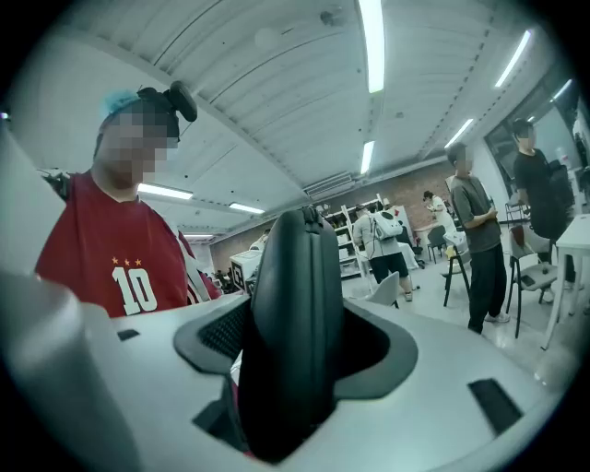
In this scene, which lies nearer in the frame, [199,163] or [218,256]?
[199,163]

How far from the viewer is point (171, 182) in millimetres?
2026

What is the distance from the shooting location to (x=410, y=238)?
2900mm

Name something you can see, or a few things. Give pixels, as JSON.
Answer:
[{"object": "case", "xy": [297, 303]}]

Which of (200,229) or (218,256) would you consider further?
(218,256)

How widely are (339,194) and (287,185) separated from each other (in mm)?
1762

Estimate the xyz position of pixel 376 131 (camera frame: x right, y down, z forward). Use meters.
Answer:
(1.451, -1.749, 1.918)

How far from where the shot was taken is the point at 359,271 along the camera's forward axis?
3472mm

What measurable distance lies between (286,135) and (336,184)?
7.078 feet

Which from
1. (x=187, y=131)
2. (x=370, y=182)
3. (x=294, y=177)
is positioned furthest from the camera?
(x=370, y=182)

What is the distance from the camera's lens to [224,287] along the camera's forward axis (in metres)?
4.998

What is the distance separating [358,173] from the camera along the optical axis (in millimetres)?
3621

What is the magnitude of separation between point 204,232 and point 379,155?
20.037ft

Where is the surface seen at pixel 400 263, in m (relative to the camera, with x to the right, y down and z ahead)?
(1.444, 0.438, 1.589)

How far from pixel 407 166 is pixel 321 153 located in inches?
114.61

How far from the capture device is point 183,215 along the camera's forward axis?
3.375 metres

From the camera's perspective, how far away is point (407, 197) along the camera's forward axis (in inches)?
134.29

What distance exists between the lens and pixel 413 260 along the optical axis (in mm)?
1756
